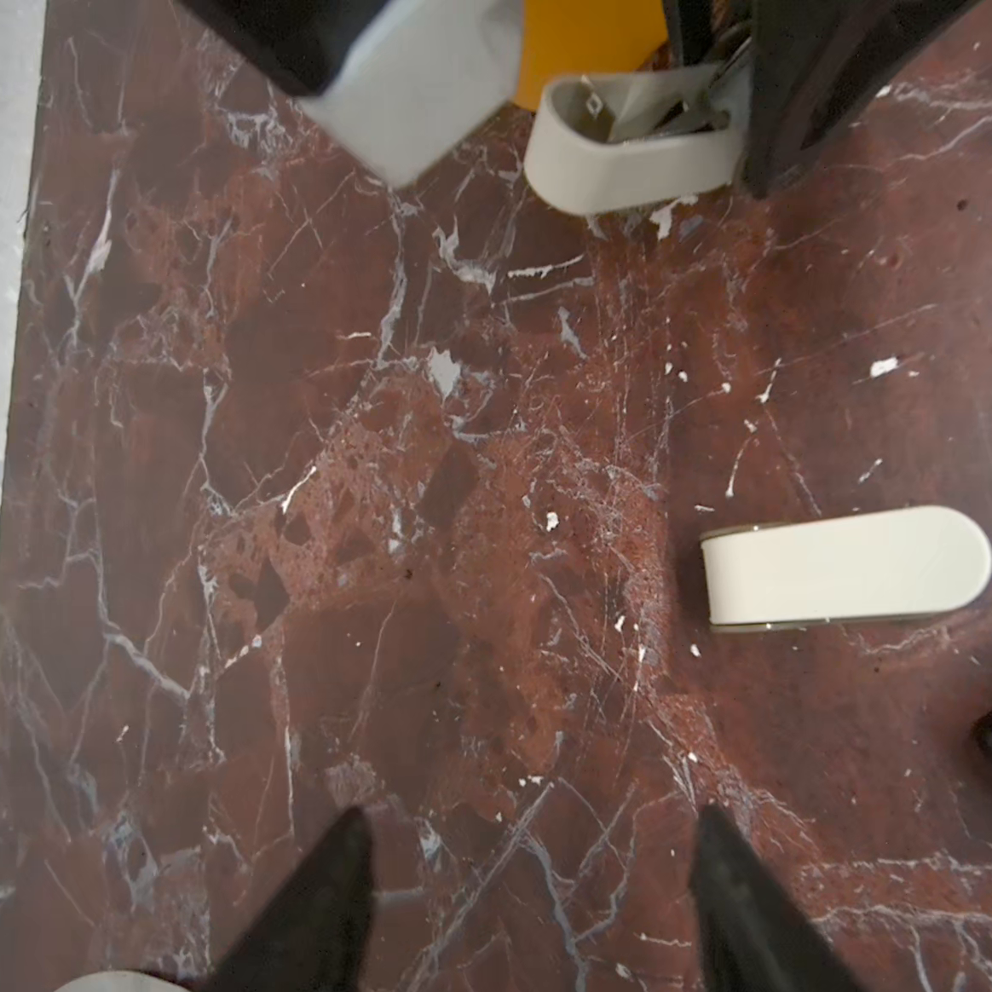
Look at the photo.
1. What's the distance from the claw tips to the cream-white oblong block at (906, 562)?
about 9.9 cm
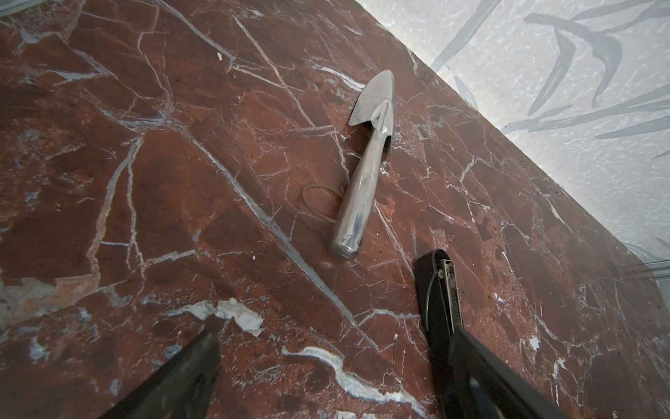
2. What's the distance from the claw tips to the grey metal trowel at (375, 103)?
about 24.8 cm
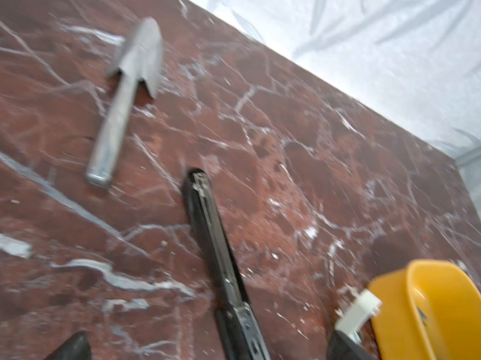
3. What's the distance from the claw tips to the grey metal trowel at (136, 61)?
about 30.6 cm
